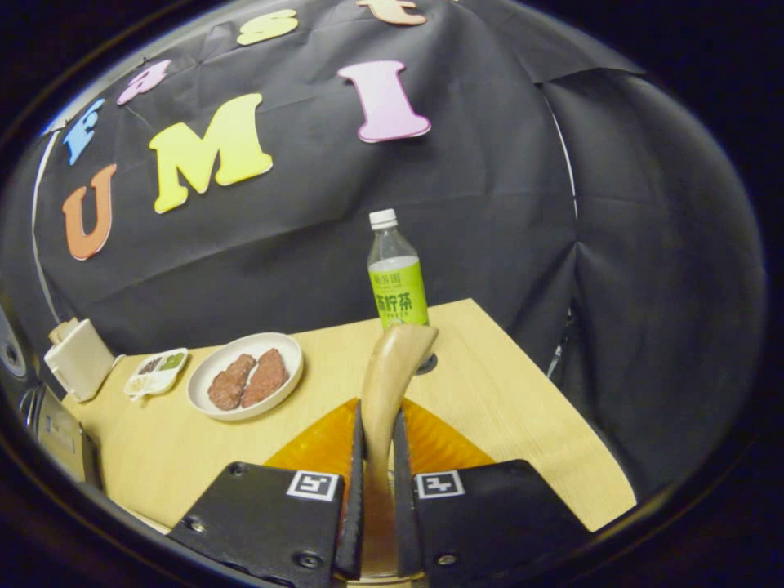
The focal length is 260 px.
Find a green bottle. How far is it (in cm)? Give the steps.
Pixel: (393, 262)
Opposite edges: (369, 273), (419, 264)
Apparent size = √((419 - 369)² + (273 - 264)²) = 51 px
Physical size ≈ 5.7 cm
Depth = focal length × physical size / apparent size = 260 × 5.7 / 51 = 29.1 cm
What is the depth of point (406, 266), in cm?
28.4
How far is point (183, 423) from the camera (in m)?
0.264
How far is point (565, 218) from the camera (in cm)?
53.1
